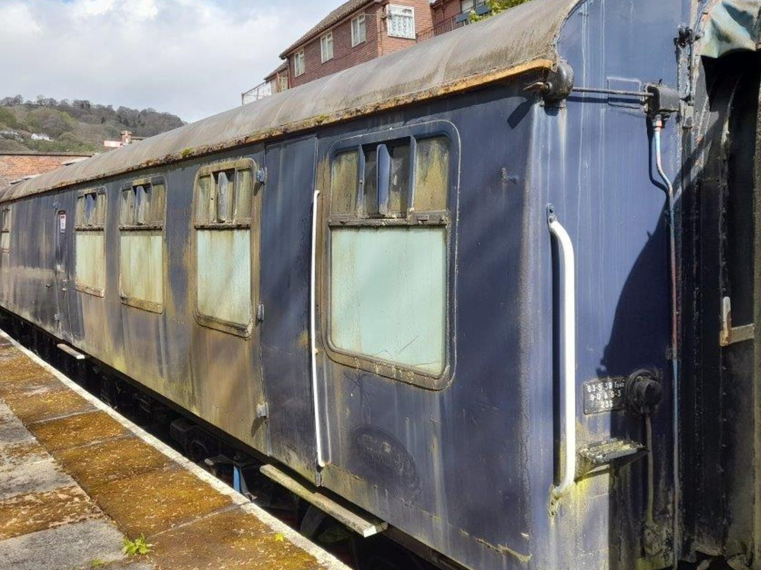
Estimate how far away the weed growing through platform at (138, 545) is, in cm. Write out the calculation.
Endpoints: (122, 546), (151, 546)
Physical span ≈ 13.9 cm
Span in pixels = 151 - 122 = 29 px
Focal length ≈ 710 px
Depth = focal length * physical span / span in pixels = 710 * 13.9 / 29 = 340.3 cm
